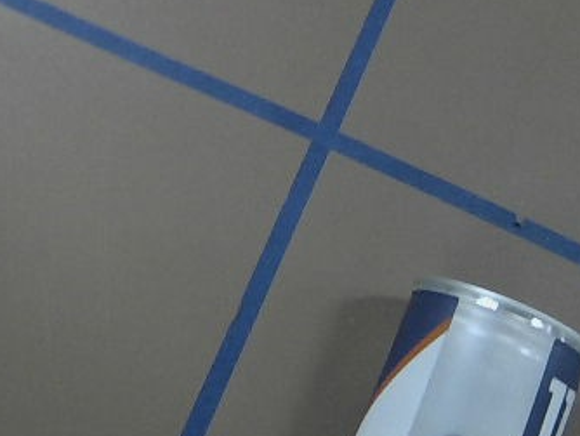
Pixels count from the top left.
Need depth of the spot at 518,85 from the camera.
41.6 centimetres or so.

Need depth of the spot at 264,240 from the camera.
38.5 centimetres or so.

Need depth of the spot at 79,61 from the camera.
38.6 centimetres or so.

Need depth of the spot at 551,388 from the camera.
32.6 centimetres or so.

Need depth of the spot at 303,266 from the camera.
38.5 centimetres or so.

